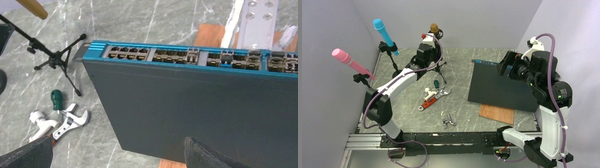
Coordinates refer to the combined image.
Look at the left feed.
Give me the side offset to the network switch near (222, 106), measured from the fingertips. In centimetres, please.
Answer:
13.9 cm to the right
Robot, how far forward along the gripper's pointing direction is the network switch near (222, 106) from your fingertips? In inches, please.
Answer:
~4.7 in
